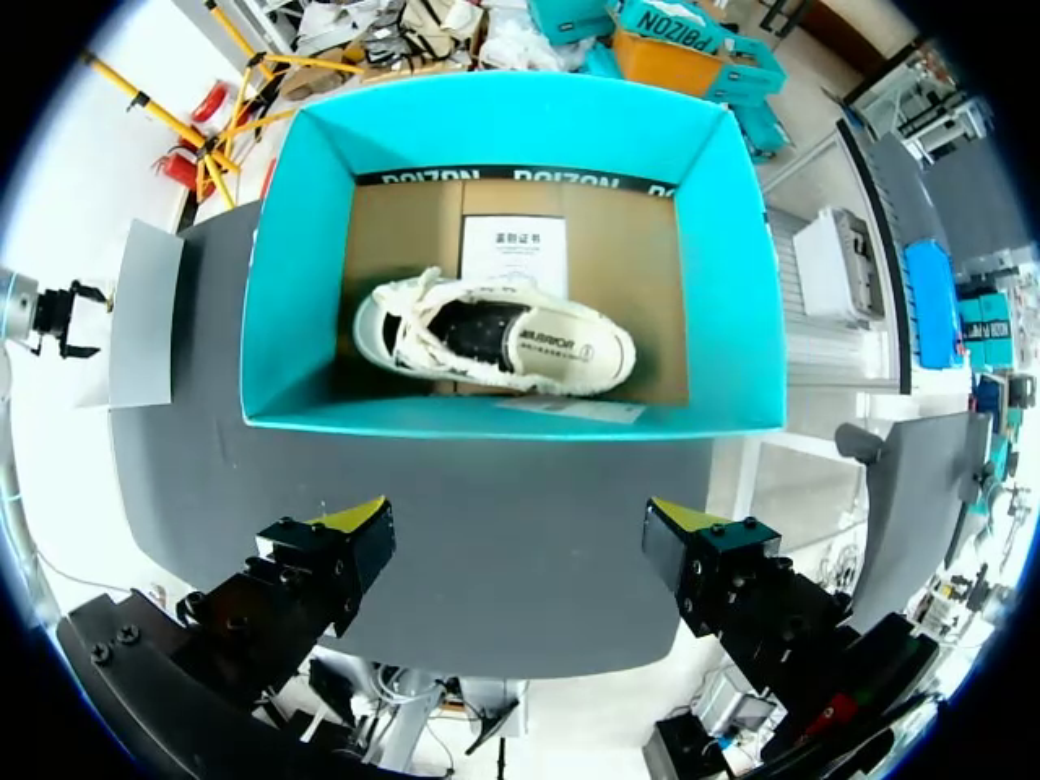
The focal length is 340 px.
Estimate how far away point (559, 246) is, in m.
0.343
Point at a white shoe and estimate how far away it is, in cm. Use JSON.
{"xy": [514, 337], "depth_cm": 25.6}
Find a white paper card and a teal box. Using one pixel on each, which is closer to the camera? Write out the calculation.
White paper card: at (514, 251), depth ≈ 34.4 cm
Teal box: at (345, 142), depth ≈ 25.4 cm
Depths: 25.4 < 34.4
Closer: teal box
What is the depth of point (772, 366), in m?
0.204
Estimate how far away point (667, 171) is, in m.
0.296
